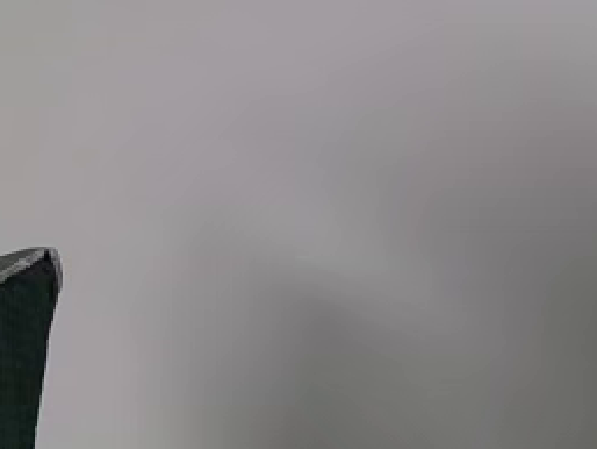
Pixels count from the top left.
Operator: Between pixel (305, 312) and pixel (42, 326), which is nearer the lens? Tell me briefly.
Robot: Closer: pixel (42, 326)
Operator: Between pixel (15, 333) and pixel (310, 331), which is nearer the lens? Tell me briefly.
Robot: Closer: pixel (15, 333)
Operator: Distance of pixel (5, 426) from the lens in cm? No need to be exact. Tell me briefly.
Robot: It's roughly 8 centimetres from the lens.
